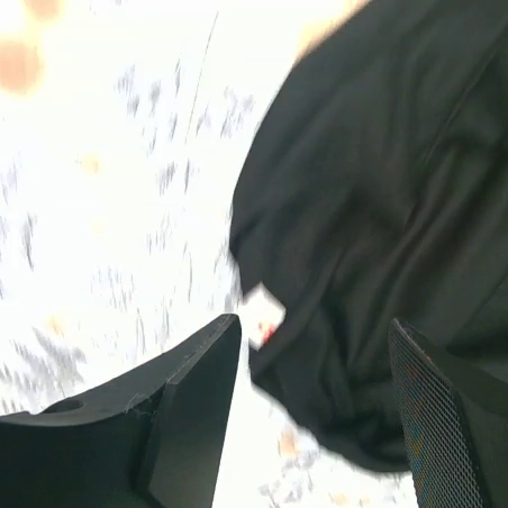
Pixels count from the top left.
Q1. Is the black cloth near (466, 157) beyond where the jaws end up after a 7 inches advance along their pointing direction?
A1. No

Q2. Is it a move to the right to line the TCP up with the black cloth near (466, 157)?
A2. Yes

